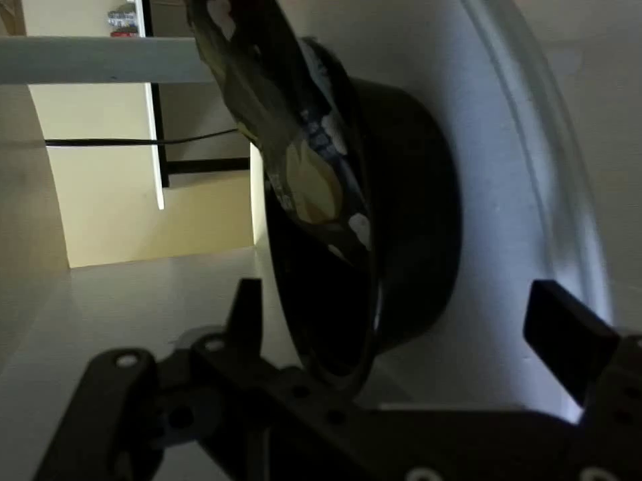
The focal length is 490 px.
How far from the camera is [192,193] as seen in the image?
2603mm

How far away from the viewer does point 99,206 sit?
2.480 metres

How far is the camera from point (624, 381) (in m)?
0.096

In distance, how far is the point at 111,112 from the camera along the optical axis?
94.36 inches

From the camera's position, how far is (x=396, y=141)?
8.06 inches

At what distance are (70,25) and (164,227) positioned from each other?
1.139 metres

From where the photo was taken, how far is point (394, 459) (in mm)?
72

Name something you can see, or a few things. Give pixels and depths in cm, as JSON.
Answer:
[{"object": "bowl", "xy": [420, 221], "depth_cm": 20.7}]

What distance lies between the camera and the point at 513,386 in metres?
0.200

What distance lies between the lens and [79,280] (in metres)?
0.553

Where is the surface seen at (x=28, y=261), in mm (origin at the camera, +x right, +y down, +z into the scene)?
(-263, 19, 429)

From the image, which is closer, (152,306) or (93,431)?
(93,431)

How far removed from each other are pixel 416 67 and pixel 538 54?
0.061 metres

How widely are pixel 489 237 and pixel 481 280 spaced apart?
0.020 meters

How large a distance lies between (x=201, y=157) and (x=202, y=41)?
2448 millimetres

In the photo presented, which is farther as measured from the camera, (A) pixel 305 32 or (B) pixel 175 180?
(B) pixel 175 180

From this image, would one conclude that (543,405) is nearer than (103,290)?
Yes

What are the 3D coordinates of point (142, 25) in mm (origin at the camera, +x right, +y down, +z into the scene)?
(-649, -785, 1758)
